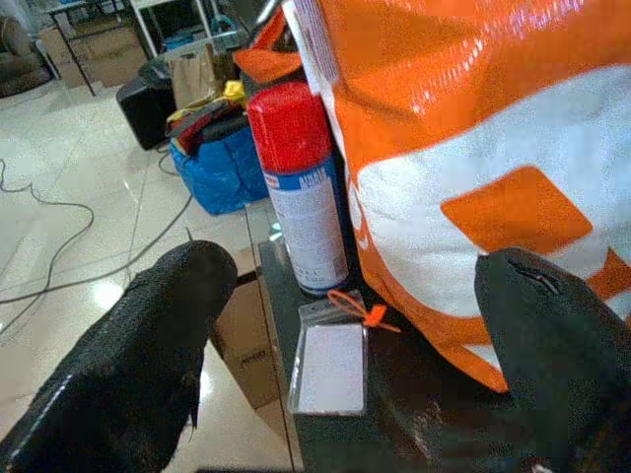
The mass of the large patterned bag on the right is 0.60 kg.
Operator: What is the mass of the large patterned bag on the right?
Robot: The mass of the large patterned bag on the right is 0.60 kg.
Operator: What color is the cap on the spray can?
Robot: The cap on the spray can is red.
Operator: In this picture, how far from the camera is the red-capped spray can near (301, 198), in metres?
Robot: 0.318 m or so.
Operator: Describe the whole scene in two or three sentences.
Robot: Two dark gripper fingers reach in over a dark surface holding a spray can, a clear badge holder with a white insert, and a large orange and white bag. Behind them is a shiny tiled floor with cables running across it. Farther back are a stuffed blue bag, cardboard boxes and some furniture.
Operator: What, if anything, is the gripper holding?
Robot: The gripper isn't holding anything; its dark fingers are apart.
